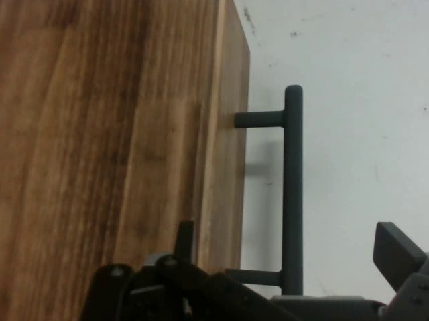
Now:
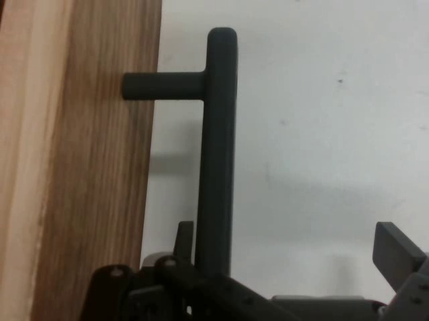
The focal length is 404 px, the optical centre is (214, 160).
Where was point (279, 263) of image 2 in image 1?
hidden
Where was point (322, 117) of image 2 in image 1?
[416, 132]
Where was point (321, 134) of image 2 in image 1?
[416, 144]
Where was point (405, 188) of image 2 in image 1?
out of view
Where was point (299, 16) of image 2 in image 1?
[393, 63]
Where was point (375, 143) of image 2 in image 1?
out of view
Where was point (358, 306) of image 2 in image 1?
on the gripper
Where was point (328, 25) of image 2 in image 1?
[415, 68]
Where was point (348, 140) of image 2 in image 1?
out of view
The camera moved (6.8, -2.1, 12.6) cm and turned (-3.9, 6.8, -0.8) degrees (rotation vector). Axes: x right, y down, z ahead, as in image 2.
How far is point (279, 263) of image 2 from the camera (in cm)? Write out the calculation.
Match in image 1: hidden, so can't triangulate
Depth ≈ 23.4 cm
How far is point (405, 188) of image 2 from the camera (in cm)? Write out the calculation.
Match in image 1: out of view, so can't triangulate
Depth ≈ 23.5 cm
